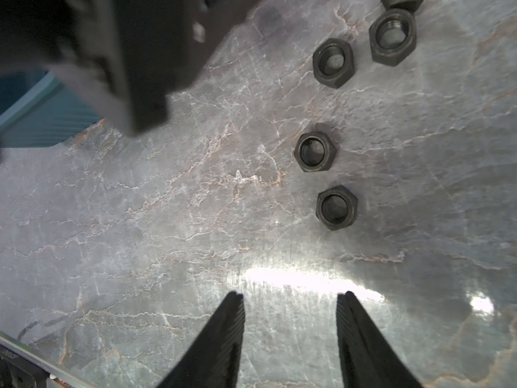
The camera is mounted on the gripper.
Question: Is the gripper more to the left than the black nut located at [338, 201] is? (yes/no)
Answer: yes

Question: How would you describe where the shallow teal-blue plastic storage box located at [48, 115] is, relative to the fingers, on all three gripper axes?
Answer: To get to the shallow teal-blue plastic storage box: 18.2 cm to the left, 4.7 cm up and 11.2 cm forward.

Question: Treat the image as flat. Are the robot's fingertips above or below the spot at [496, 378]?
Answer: The robot's fingertips appear above the spot at [496, 378] in the image.

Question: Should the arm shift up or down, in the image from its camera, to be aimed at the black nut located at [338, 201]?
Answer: Up in the wrist-cam view.

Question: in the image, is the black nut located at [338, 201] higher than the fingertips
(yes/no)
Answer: Yes.

